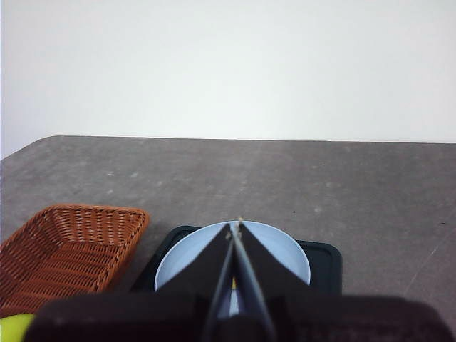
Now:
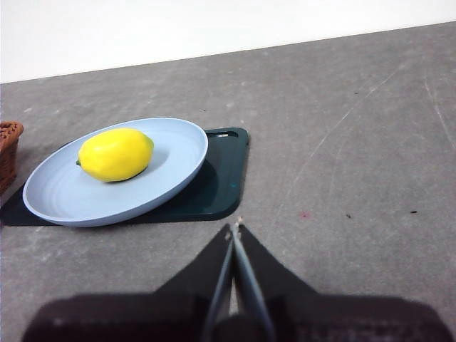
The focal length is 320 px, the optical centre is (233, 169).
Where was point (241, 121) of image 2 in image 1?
[331, 234]
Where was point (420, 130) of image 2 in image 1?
out of view
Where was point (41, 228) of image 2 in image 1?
hidden
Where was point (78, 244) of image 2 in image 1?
out of view
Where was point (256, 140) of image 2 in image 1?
[348, 262]
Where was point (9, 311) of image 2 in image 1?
out of view
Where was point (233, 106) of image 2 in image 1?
[321, 212]
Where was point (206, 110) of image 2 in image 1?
[296, 211]
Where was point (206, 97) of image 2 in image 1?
[294, 194]
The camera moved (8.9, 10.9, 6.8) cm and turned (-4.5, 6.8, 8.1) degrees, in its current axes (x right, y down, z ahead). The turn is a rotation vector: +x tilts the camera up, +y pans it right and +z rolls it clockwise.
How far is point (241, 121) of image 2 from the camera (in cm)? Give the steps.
Same point in image 1: (331, 234)
Lens distortion: small
With the camera's turn undone = (331, 234) rotated by (4.5, -6.8, -8.1) degrees = (296, 196)
Parallax in y = 196 - 121 = 75 px
Pixels from centre = 196 - 169 = 27 px
Depth = (focal length * move down - pixels from centre * move ahead) / parallax = (320 * 10.9 - 27 * 6.8) / 75 = (3488 - 183.6) / 75 = 3304.4 / 75 = 44.1 cm
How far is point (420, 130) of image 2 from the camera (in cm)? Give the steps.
Same point in image 1: out of view, so can't triangulate
Depth: about 36.1 cm
